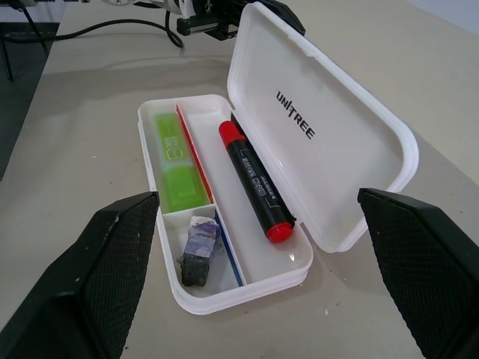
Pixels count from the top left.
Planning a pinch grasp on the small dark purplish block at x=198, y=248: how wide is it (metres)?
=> about 0.017 m
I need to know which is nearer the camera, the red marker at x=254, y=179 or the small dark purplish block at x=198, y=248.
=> the small dark purplish block
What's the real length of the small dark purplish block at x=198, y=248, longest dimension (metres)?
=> about 0.043 m
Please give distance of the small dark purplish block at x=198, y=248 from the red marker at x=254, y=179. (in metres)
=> about 0.068 m
